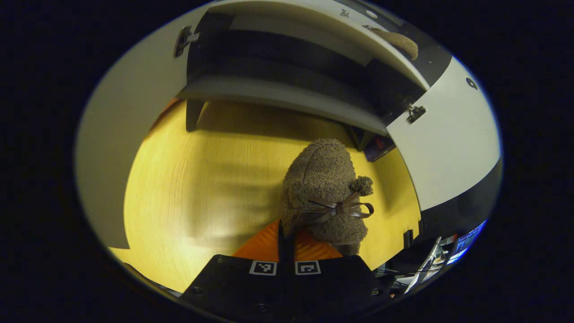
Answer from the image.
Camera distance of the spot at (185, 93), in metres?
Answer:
0.148 metres
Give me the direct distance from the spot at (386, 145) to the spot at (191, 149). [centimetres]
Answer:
47.4 centimetres
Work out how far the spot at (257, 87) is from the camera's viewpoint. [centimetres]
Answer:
20.1 centimetres
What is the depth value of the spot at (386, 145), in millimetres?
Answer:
330 millimetres
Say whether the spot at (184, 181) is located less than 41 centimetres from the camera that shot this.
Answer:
yes
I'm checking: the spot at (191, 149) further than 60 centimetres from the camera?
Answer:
no
